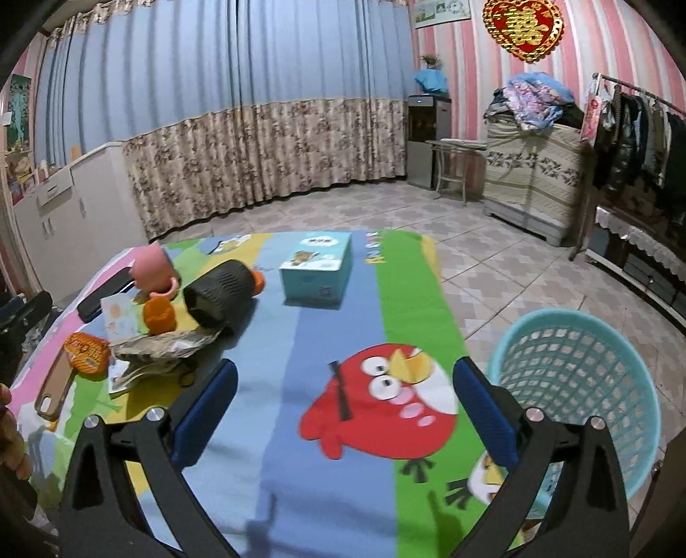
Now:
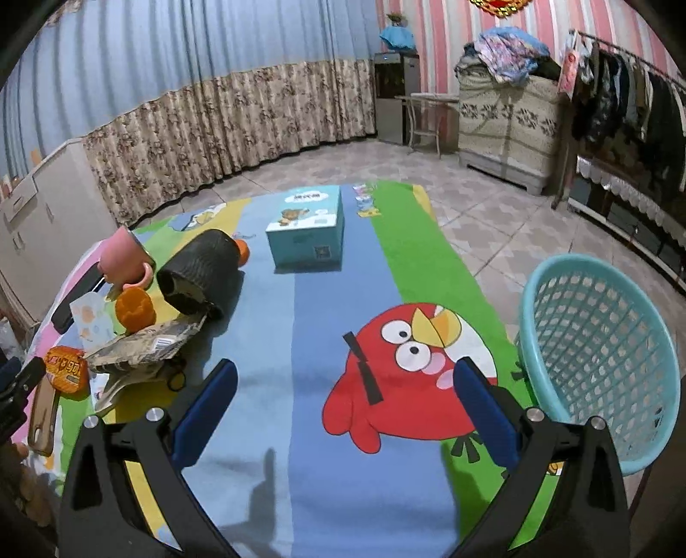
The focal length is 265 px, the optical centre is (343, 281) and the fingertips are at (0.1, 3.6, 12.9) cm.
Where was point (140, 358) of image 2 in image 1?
[161, 354]
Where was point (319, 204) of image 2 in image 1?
[328, 249]
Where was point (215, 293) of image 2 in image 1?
[230, 314]
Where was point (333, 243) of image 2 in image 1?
[335, 285]
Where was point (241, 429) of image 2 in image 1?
[231, 422]
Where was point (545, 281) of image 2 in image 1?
[526, 334]
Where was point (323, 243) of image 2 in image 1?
[327, 284]
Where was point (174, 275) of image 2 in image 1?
[198, 294]
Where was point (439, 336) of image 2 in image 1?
[411, 374]
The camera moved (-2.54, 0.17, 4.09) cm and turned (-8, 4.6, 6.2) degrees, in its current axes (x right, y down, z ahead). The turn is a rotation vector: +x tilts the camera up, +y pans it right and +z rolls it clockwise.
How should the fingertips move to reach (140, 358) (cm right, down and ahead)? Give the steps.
Same point in image 1: (161, 354)
Lens distortion: too large to triangulate
Estimated depth ≈ 13.5 cm
Right of the camera ≈ -13.9 cm
Down from the camera ≈ 5.2 cm
From the fingertips = (right, down, depth) - fingertips = (-13.9, 5.2, 13.5) - (0.1, 3.6, 12.9) = (-14.0, 1.6, 0.6) cm
Would the fingertips close on that exact spot? no
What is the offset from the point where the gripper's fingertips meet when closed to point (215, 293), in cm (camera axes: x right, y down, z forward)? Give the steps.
Same point in image 1: (230, 314)
Lens distortion: small
With the camera's turn undone = (230, 314) rotated by (8, -4.6, -6.2) degrees = (208, 291)
Shift in x = 208 - 215 = -7 px, too small to triangulate
Estimated depth ≈ 21.3 cm
Right of the camera ≈ -11.3 cm
Down from the camera ≈ 1.0 cm
From the fingertips = (right, down, depth) - fingertips = (-11.3, 1.0, 21.3) - (0.1, 3.6, 12.9) = (-11.4, -2.6, 8.4) cm
Would the fingertips close on that exact spot? no
